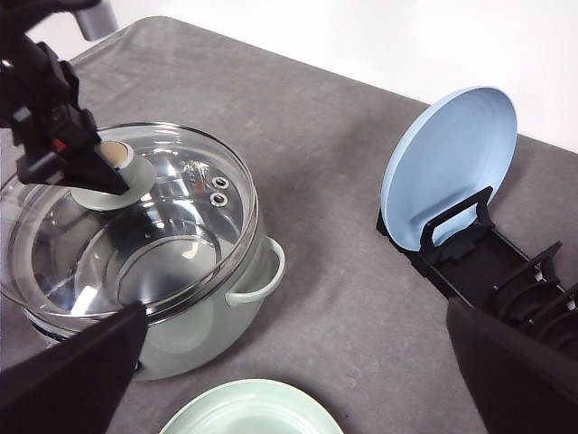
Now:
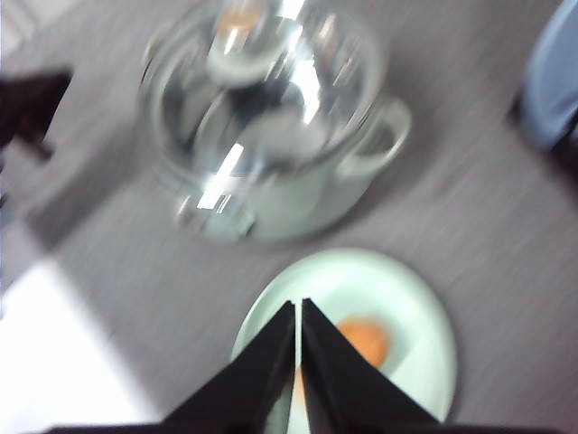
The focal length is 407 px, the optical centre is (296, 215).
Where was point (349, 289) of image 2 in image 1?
[250, 420]
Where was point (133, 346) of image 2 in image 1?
out of view
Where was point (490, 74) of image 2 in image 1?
[361, 188]
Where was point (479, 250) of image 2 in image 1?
[370, 356]
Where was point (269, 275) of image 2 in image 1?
[163, 415]
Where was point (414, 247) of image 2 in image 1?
[311, 361]
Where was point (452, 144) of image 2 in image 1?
[336, 253]
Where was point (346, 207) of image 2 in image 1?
[240, 331]
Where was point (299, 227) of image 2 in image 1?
[191, 361]
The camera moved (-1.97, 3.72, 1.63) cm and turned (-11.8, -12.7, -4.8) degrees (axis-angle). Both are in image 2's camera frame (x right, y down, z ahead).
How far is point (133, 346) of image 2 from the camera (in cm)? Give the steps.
In image 1: out of view, so can't triangulate
Estimated depth ≈ 44.5 cm
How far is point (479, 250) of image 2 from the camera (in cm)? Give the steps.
In image 1: (370, 356)
Lens distortion: small
Without the rotation = (370, 356) rotated by (11.8, 12.7, 4.8) degrees = (453, 282)
Disparity in y = 282 - 250 = 32 px
Pixels from centre = 282 - 215 = 67 px
Depth = (focal length · move down - pixels from centre · move ahead) / disparity = (407 · 3.72 - 67 · 1.63) / 32 = (1514.04 - 109.21) / 32 = 1404.83 / 32 = 43.9 cm
